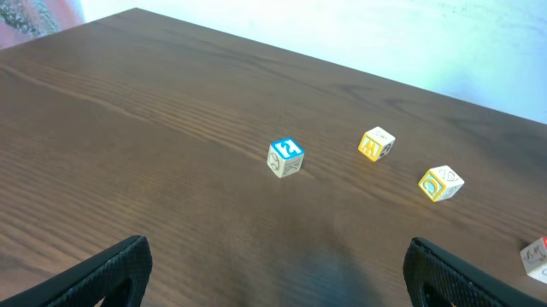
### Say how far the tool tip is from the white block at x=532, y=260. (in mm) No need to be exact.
322 mm from the fingertips.

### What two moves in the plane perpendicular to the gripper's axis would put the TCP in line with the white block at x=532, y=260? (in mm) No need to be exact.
You'd move 257 mm right and 144 mm down.

